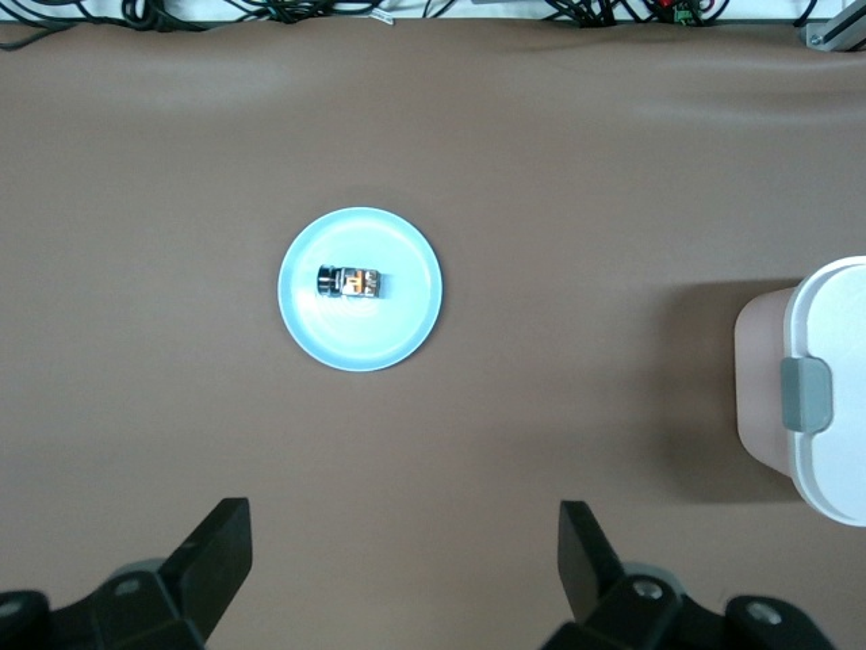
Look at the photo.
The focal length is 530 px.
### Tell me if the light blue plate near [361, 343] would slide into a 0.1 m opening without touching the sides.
nope

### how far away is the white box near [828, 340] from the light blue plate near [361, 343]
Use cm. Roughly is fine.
Close to 45 cm.

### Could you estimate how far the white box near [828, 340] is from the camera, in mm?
Looks like 451 mm.

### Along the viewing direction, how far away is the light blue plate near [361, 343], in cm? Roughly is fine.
61 cm, roughly.

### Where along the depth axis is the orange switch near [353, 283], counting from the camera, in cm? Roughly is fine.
I'd say 57 cm.

